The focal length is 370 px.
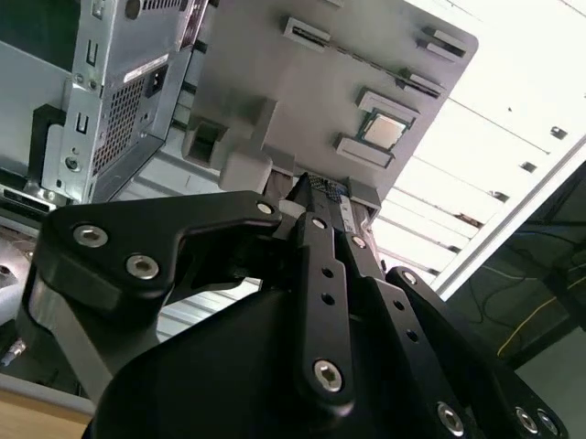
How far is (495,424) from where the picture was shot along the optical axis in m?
0.078

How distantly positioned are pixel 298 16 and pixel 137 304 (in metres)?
0.301

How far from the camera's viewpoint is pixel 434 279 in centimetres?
45.9

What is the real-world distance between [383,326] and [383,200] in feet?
1.051

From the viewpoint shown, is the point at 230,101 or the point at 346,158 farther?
the point at 346,158

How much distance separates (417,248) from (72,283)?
415mm

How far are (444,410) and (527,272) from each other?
1.697 meters

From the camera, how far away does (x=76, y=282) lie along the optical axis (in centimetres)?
6.7

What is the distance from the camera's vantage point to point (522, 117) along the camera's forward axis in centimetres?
34.7

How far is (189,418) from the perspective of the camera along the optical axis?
5.4 centimetres

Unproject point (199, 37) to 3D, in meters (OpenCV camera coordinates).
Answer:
(-0.082, -0.160, 0.321)

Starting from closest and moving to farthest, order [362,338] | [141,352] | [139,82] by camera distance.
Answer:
[141,352], [362,338], [139,82]

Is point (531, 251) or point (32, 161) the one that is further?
point (531, 251)

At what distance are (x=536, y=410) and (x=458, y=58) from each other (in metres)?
0.285

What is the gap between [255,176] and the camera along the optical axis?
0.231m

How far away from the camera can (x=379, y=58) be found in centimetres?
31.6

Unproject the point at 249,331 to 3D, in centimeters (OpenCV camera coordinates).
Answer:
(-0.9, 2.3, 7.4)

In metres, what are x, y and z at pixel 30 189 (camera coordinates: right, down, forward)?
(-0.157, -0.017, 0.217)

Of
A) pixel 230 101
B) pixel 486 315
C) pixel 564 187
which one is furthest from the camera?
pixel 486 315

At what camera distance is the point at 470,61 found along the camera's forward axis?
1.034ft

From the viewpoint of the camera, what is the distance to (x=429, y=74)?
32.1 cm

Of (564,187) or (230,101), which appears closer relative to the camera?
(230,101)

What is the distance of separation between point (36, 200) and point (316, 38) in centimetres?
23.3
